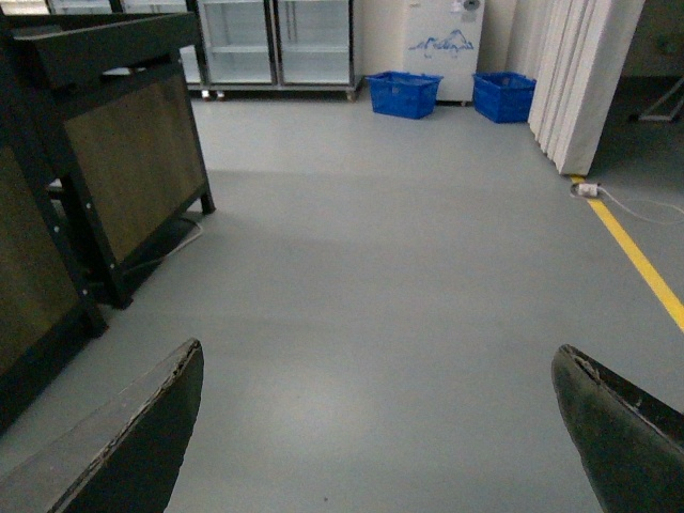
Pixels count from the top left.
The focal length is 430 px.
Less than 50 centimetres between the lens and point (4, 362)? No.
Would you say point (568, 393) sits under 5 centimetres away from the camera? No.
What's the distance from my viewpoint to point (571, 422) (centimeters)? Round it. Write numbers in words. Nine centimetres.
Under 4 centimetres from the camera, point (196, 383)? No.
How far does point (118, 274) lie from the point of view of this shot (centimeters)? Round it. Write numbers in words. One hundred twenty-one centimetres.
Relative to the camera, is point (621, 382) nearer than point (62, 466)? No.
